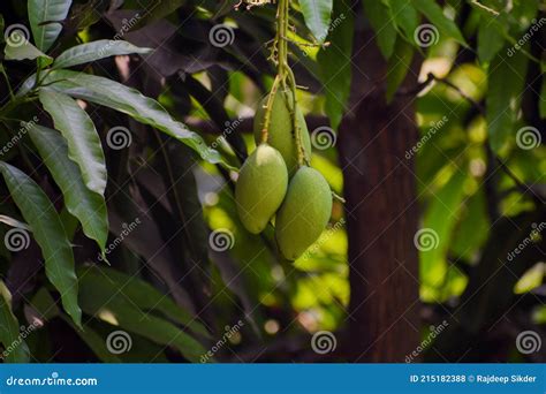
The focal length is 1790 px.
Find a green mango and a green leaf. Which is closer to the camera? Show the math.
Green mango: at (303, 212), depth ≈ 178.5 cm
Green leaf: at (123, 105), depth ≈ 197.5 cm
Depths: 178.5 < 197.5
Closer: green mango
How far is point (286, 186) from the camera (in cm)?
178.6
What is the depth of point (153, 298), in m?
2.522
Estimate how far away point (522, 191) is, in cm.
291.7
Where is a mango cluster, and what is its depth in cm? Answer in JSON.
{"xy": [282, 182], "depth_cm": 177.8}
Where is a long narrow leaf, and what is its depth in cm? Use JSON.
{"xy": [77, 137], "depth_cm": 193.6}
